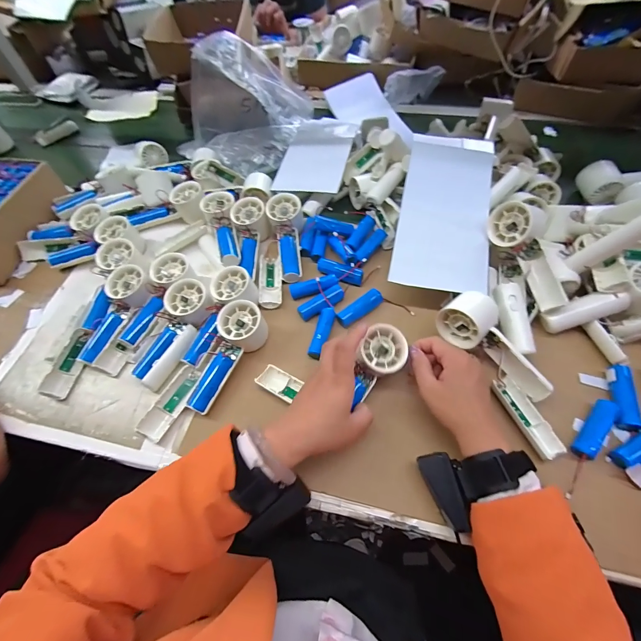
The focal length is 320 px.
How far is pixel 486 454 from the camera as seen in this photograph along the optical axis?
31.3 cm

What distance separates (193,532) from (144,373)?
0.220 metres

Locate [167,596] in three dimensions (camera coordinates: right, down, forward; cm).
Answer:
(-12.5, 22.4, 26.4)

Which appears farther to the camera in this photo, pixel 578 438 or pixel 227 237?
pixel 227 237

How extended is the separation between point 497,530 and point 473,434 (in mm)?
81

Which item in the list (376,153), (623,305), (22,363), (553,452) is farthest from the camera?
(376,153)

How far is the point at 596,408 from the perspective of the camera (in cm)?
37.2

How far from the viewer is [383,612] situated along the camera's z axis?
1.210ft

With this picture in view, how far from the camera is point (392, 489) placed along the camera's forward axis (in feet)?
1.162

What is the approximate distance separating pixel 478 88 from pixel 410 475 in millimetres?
904

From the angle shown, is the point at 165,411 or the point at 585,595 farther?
the point at 165,411

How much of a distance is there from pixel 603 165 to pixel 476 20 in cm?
46.1

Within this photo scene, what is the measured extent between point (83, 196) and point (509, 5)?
93.0cm

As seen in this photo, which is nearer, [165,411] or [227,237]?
[165,411]

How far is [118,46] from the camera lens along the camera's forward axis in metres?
0.913

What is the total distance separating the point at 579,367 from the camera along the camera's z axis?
41.6 cm

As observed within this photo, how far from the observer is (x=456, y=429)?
33.2cm

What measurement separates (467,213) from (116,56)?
3.698 ft

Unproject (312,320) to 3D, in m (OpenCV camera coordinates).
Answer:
(-0.011, 0.000, 0.470)

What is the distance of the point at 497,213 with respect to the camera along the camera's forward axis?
17.47 inches

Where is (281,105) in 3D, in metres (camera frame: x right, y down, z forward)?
(-0.090, -0.494, 0.743)

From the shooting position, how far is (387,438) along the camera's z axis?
14.90 inches

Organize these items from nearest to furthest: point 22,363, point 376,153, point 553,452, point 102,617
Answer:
point 102,617 < point 553,452 < point 22,363 < point 376,153
